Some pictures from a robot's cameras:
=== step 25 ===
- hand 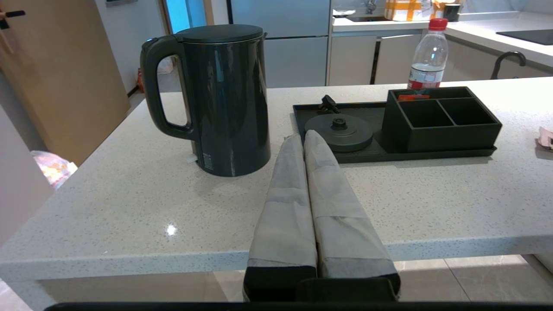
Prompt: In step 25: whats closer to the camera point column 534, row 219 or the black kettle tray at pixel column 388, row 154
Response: Point column 534, row 219

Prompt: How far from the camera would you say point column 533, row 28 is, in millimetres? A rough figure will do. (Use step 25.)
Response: 1505mm

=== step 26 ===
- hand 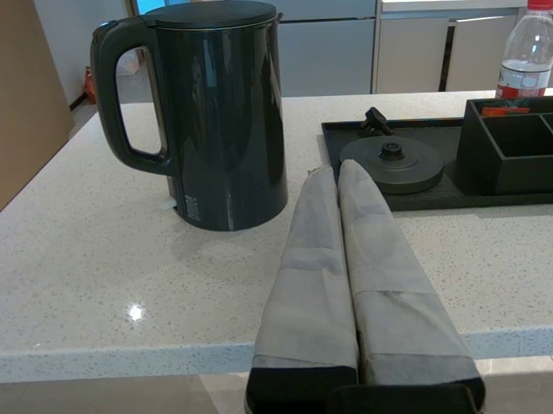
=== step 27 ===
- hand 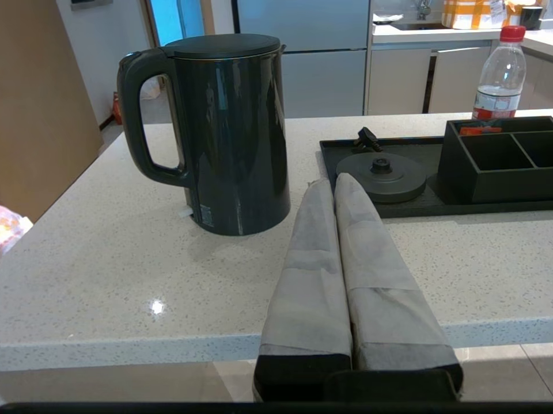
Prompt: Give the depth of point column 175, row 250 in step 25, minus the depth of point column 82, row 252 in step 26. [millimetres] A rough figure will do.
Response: -109mm

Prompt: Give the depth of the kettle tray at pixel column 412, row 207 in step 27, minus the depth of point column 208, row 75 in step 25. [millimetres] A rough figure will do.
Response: 104mm

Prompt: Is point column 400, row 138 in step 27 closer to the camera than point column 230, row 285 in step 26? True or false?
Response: False

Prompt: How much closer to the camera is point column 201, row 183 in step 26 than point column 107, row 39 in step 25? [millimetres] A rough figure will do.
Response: 2037mm

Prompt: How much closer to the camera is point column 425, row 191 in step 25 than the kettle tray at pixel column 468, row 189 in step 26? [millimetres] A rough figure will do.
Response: 87mm

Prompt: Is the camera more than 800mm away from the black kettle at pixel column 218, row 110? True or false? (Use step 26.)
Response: False

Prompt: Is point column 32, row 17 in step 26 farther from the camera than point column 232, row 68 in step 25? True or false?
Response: True

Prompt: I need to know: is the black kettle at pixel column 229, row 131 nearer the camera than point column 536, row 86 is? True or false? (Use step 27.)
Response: True

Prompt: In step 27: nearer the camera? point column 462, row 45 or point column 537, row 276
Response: Point column 537, row 276

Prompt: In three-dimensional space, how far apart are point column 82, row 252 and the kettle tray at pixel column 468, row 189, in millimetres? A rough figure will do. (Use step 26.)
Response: 464mm

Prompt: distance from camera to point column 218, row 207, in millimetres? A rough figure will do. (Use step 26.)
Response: 476mm

